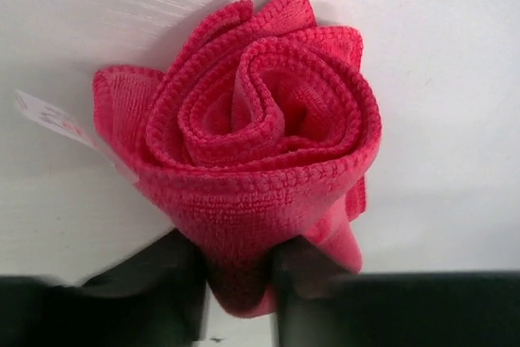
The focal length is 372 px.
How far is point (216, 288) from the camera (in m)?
0.107
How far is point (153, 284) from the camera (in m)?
0.069
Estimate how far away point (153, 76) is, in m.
0.135
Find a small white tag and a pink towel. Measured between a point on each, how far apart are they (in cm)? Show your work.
Small white tag: at (47, 117), depth ~ 13.2 cm
Pink towel: at (261, 154), depth ~ 10.6 cm
Offset across the image ~ 7.7 cm
Depth offset = 13.2 - 10.6 = 2.6 cm
Straight-line distance = sqrt(offset across the image**2 + depth offset**2) = sqrt(7.7**2 + 2.6**2) = 8.1 cm
